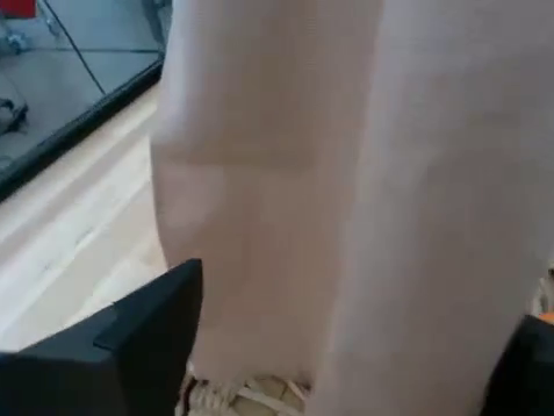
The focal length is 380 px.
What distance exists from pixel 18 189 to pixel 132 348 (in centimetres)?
41.5

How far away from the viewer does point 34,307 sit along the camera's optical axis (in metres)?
0.267

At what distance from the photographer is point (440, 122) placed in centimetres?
6.0

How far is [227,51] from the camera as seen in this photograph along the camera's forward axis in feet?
0.368

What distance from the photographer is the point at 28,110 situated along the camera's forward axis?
2.649m

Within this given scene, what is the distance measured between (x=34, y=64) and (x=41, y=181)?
3.866 metres

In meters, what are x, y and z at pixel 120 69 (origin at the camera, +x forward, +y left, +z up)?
(3.029, 1.284, 1.136)

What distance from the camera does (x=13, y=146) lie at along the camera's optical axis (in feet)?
7.475

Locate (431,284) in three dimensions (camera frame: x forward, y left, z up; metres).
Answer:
(0.066, -0.027, -0.013)

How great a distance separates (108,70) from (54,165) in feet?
10.023

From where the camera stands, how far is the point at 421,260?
0.065 m

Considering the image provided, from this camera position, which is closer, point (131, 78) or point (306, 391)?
point (306, 391)

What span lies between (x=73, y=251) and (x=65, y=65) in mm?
3693

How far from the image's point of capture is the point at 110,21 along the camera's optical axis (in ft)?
13.075

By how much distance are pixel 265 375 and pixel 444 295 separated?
0.157 metres

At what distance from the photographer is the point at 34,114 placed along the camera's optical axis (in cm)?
258.8

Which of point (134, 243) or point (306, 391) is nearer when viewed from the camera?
point (306, 391)

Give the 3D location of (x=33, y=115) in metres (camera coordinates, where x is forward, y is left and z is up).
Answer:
(2.574, 1.720, 0.651)

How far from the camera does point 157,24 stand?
9.653ft

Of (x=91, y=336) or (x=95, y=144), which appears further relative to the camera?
(x=95, y=144)

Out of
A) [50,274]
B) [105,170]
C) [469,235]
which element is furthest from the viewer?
[105,170]

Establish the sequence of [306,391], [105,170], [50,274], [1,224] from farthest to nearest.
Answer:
[105,170], [1,224], [50,274], [306,391]
